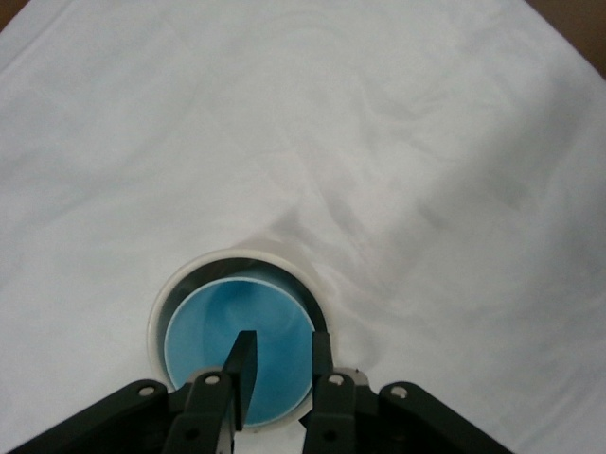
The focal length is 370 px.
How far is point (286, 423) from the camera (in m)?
0.188
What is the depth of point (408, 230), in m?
0.266
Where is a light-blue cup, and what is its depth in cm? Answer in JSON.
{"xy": [230, 292], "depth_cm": 22.9}
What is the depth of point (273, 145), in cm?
26.5
